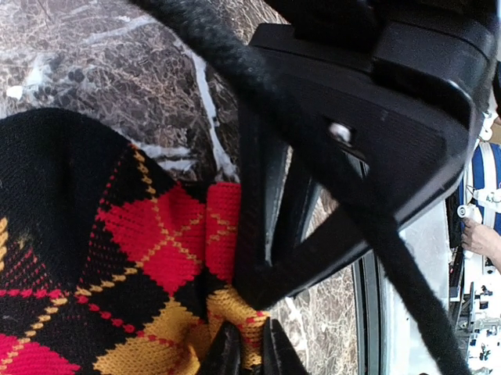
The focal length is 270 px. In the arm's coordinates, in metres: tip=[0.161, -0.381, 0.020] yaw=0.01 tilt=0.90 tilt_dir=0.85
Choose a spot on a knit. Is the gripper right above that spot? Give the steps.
Knit: pixel (117, 250)
Where the gripper would land: (230, 323)
Gap right in the picture ≈ -0.048 m
Gap up in the picture ≈ 0.031 m
Picture right, in the arm's axes = (cos(yaw), sin(yaw)) = (cos(0.01), sin(0.01)) = (1.000, 0.010)
Picture up, in the arm's axes = (-sin(yaw), cos(yaw)) = (-0.010, 1.000)
Move = gap right × picture right + gap up × picture up = -0.048 × (1.000, 0.010) + 0.031 × (-0.010, 1.000) = (-0.048, 0.031) m
Goal = tip + move = (0.161, -0.381) + (-0.048, 0.031) = (0.113, -0.350) m
Distance to move = √((-0.048)² + 0.031²) = 0.057 m
Lined up (within 0.02 m)? 0.057 ≥ 0.02, so no
